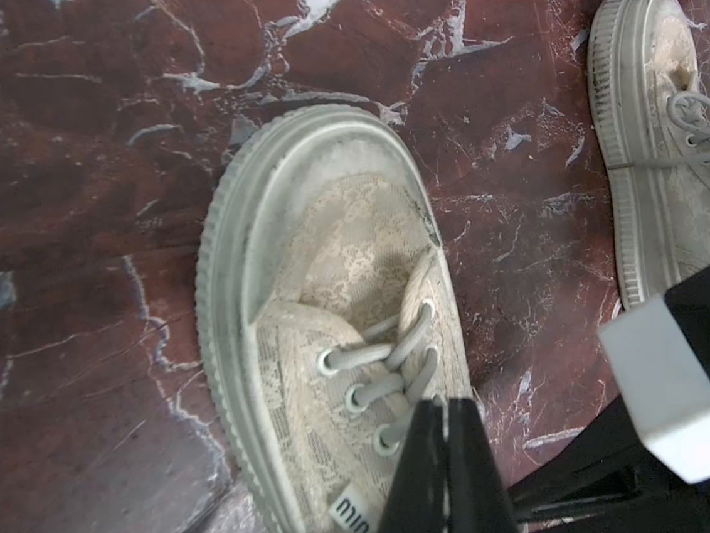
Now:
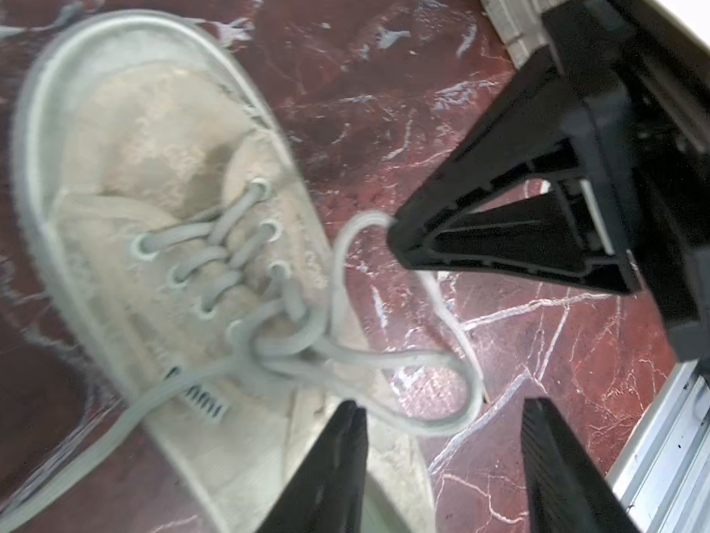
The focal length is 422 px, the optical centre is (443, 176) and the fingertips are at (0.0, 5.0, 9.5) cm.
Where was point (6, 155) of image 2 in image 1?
[193, 221]
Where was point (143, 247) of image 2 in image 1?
[327, 361]
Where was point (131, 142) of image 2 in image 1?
[324, 243]
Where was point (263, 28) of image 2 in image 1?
[415, 115]
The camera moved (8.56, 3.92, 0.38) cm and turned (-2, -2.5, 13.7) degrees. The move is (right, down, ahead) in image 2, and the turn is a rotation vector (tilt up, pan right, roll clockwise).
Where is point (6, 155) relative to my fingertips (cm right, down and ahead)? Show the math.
Same point in image 1: (193, 221)
Lens distortion: small
With the camera's turn undone = (193, 221) rotated by (2, 2.5, -13.7) degrees = (234, 259)
Disparity in x = 234 − 6 = 228 px
Pixels from centre = 234 − 443 = -209 px
Depth = (focal length × move right − pixels from centre × move ahead) ÷ disparity = (422 × 8.56 − (-209) × 0.38) ÷ 228 = (3612.32 − (-79.42)) ÷ 228 = 3691.74 ÷ 228 = 16.2 cm
Right of the camera = (x − centre x) × depth ÷ focal length = (6 − 443) × 16.2 ÷ 422 = -16.8 cm
Down from the camera = (y − centre y) × depth ÷ focal length = (155 − 176) × 16.2 ÷ 422 = -0.8 cm
From the fingertips = (right, down, depth) − fingertips = (-16.8, -0.8, 16.2) − (0.0, 5.0, 9.5) = (-16.8, -5.8, 6.7) cm
Between the fingers? no
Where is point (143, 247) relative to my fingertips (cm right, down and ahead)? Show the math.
Same point in image 1: (327, 361)
Lens distortion: small
With the camera's turn undone = (327, 361) rotated by (2, 2.5, -13.7) degrees = (392, 362)
Disparity in x = 392 − 143 = 249 px
Pixels from centre = 392 − 443 = -51 px
Depth = (focal length × move right − pixels from centre × move ahead) ÷ disparity = (422 × 8.56 − (-51) × 0.38) ÷ 249 = (3612.32 − (-19.38)) ÷ 249 = 3631.7 ÷ 249 = 14.6 cm
Right of the camera ≈ -10.4 cm
Down from the camera ≈ 2.3 cm
From the fingertips = (right, down, depth) − fingertips = (-10.4, 2.3, 14.6) − (0.0, 5.0, 9.5) = (-10.4, -2.7, 5.1) cm
Between the fingers? no
